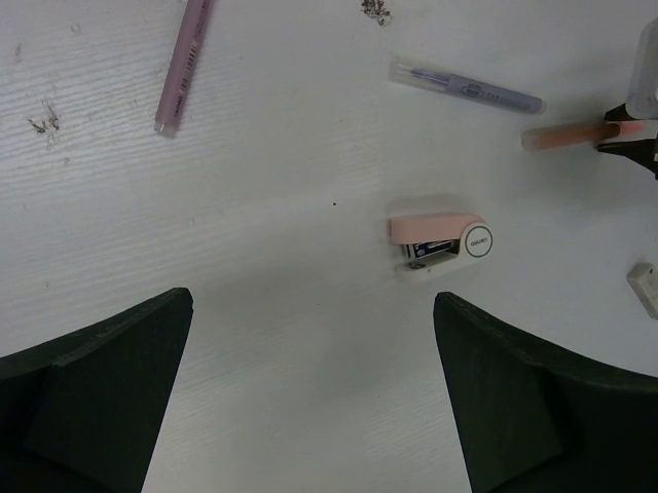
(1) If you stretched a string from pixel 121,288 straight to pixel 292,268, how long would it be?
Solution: 4.0 in.
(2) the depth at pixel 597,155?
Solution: 12.2 in.
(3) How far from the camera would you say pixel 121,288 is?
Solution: 9.1 in.
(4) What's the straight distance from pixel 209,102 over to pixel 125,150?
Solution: 2.1 in.
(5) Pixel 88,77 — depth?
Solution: 8.3 in.
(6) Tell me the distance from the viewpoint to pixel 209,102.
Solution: 9.0 in.
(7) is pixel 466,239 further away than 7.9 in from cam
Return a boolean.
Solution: True
